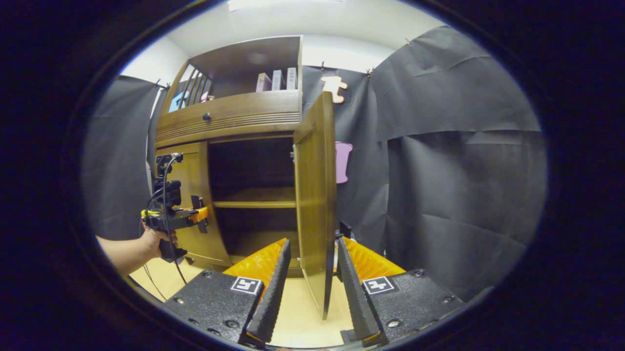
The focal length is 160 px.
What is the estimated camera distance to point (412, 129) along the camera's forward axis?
639 millimetres

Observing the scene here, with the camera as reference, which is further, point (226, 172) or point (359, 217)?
point (359, 217)

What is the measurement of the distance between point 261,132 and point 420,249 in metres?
0.871

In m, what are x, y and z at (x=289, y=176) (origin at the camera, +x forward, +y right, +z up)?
(0.753, -0.116, 0.017)

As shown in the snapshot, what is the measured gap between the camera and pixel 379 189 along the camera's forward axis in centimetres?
104.9

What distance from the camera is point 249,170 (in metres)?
0.725

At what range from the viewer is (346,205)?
3.550 feet

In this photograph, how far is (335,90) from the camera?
0.992 metres

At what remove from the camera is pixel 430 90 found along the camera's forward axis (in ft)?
1.503

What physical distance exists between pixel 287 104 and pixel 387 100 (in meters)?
0.780

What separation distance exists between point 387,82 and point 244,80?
0.934m

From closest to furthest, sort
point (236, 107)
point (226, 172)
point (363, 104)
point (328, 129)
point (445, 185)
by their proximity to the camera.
point (328, 129)
point (236, 107)
point (445, 185)
point (226, 172)
point (363, 104)

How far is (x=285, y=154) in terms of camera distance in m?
0.739

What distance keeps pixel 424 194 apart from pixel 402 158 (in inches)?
10.84

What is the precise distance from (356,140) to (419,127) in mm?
491

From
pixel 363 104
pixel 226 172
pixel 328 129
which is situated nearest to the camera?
pixel 328 129

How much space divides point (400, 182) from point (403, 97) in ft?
1.856

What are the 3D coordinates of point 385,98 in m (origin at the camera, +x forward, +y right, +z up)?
(0.843, 0.482, 0.614)

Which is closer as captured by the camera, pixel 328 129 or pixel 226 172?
pixel 328 129

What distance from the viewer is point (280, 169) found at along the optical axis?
0.743 metres

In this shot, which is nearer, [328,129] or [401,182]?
[328,129]

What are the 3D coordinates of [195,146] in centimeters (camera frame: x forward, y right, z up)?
(37.7, -36.7, 11.4)

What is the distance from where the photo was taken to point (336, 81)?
99.0 cm
